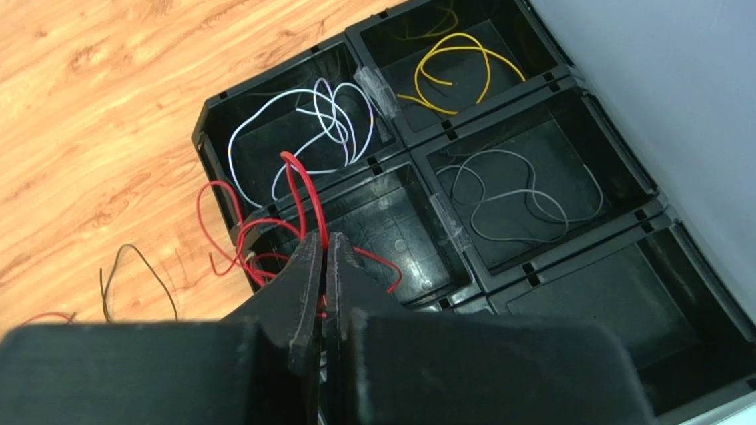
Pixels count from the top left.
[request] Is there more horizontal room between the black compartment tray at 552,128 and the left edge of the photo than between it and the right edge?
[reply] yes
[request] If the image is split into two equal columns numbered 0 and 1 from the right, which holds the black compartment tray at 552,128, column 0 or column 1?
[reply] column 0
